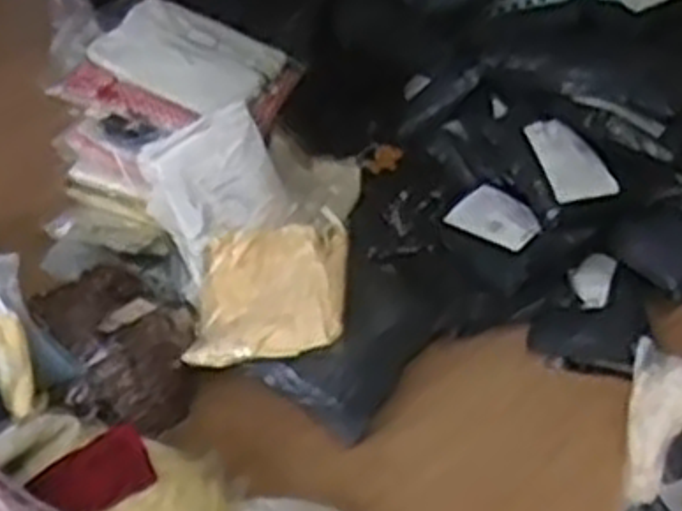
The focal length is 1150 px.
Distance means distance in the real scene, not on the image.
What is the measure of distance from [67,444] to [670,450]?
0.739m

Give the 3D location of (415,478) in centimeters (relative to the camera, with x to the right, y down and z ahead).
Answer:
(9.9, 29.8, 153.6)

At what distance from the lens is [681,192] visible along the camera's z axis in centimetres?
184.0

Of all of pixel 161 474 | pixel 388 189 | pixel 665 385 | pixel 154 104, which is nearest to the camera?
pixel 161 474

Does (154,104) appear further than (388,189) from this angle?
No

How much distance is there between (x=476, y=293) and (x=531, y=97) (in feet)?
1.336

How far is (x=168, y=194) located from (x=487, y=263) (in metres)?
0.486

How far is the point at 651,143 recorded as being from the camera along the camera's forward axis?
71.41 inches

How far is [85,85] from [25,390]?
19.93 inches

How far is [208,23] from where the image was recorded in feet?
5.929

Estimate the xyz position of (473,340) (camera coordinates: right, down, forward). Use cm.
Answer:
(18.8, 12.3, 165.7)

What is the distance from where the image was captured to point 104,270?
1673 millimetres

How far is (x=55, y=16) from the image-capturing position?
2.171 metres

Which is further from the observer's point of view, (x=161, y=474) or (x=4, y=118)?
(x=4, y=118)

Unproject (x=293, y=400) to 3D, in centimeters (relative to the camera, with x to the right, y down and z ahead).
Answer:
(-6.3, 19.4, 152.6)

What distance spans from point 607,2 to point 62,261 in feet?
3.472

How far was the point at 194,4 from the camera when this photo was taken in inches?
73.31

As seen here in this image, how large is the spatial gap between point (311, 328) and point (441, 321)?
0.243 meters

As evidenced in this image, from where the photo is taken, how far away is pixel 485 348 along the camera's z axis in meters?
1.646

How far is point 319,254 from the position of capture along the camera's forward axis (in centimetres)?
164.2

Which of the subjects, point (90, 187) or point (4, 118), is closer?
point (90, 187)

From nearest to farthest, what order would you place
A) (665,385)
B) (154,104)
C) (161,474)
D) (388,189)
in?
(161,474) → (665,385) → (154,104) → (388,189)

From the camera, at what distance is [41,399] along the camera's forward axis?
1.480m
